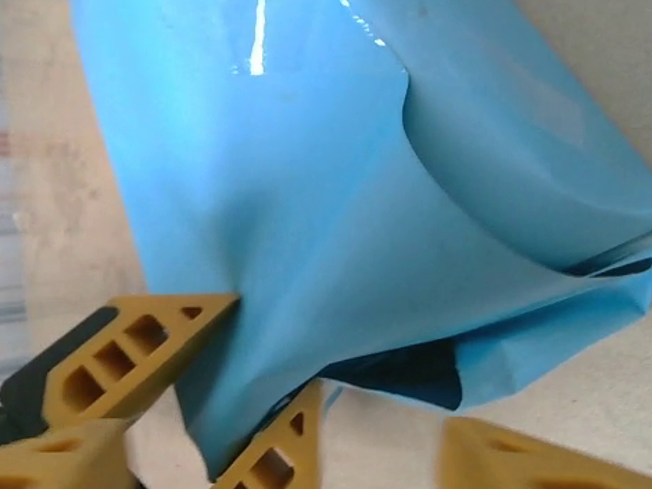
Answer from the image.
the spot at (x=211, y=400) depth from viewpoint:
16.4cm
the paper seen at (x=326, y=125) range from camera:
12.7cm
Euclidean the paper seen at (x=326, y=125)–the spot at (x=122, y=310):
8.2cm
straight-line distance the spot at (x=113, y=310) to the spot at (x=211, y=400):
4.0cm
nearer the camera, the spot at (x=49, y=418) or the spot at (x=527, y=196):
the spot at (x=527, y=196)
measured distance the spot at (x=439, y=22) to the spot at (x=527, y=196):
4.2cm
